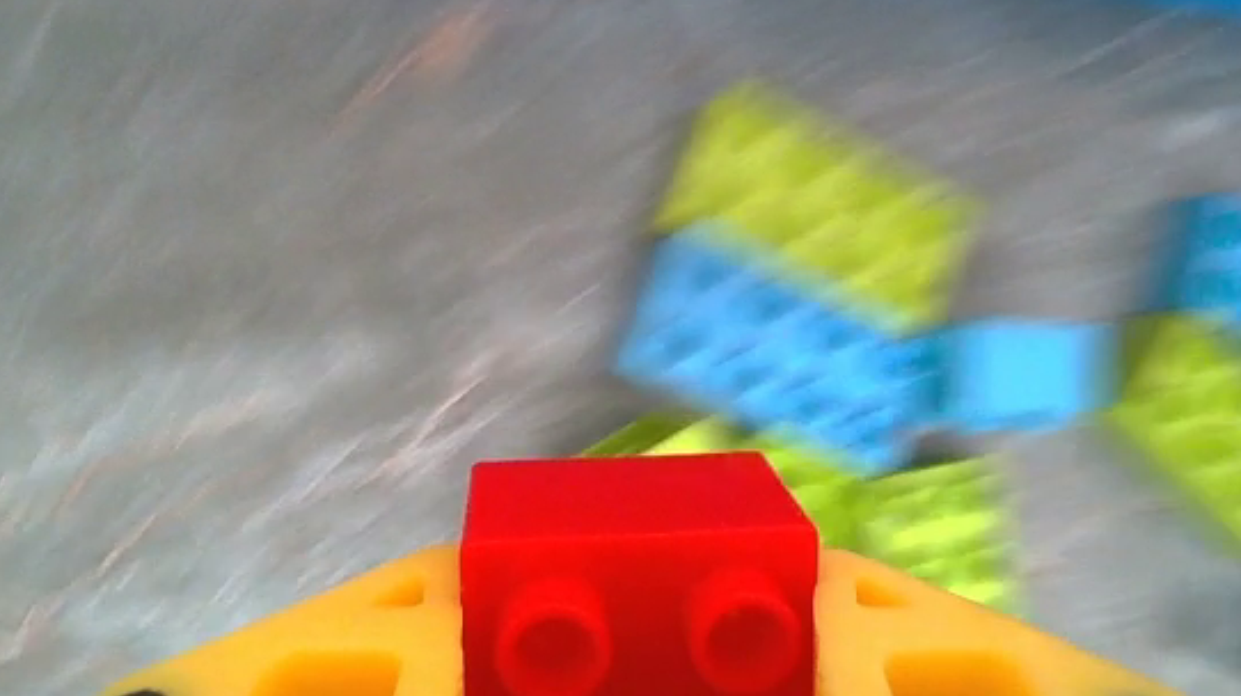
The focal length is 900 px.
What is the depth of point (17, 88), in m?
0.179
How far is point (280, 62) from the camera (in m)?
0.192
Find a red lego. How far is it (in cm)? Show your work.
Location: (639, 587)
Edges: (463, 634), (811, 634)
Span in the image = 811 - 463 = 348 px
True span ≈ 2.8 cm
Distance from the camera = focal length · true span / span in the image = 900 · 2.8 / 348 = 7.2 cm
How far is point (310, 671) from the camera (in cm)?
6.9
